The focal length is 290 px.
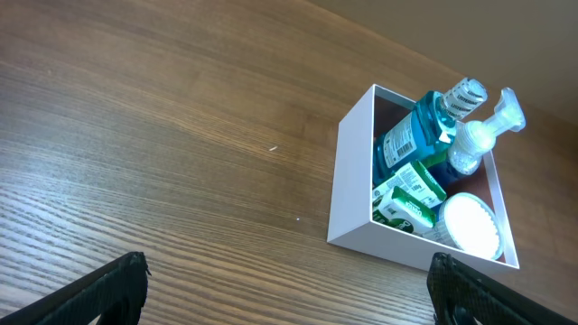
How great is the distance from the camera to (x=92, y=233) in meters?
0.274

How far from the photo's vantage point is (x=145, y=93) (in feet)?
1.183

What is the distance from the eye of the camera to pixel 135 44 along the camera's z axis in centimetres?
38.8

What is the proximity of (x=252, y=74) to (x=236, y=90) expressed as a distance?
4.3cm

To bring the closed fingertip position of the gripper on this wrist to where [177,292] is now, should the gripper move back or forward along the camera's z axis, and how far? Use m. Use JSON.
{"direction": "forward", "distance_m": 0.181}

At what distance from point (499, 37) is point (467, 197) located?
16.51 inches

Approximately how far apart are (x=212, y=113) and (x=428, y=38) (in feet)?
1.591

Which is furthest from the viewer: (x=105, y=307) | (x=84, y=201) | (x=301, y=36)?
(x=301, y=36)

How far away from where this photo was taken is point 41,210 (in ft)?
0.879

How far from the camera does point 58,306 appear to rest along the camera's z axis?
61mm

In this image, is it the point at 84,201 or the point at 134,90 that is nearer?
the point at 84,201

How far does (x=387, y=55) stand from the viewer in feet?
1.907

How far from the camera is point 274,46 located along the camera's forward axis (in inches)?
18.82

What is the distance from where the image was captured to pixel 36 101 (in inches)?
12.26

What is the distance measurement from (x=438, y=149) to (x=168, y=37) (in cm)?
38.5

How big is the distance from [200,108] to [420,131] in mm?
269

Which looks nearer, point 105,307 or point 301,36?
point 105,307

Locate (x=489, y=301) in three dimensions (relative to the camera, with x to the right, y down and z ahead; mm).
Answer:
(46, 32, 66)

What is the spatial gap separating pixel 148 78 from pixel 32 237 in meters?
0.214

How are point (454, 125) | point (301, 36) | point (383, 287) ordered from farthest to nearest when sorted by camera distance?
point (301, 36) → point (383, 287) → point (454, 125)

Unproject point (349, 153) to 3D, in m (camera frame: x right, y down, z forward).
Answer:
(0.077, -0.012, 0.371)

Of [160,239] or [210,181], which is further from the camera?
[210,181]

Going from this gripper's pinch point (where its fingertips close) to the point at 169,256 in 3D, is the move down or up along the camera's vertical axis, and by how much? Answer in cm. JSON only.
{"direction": "down", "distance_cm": 5.9}

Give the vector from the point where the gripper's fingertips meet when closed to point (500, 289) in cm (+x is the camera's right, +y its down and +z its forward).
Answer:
(5.0, -0.5, -2.8)

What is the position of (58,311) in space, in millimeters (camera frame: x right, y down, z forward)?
(-48, 31, 60)

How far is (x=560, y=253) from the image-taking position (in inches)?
19.23

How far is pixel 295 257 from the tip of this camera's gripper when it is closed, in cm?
24.6
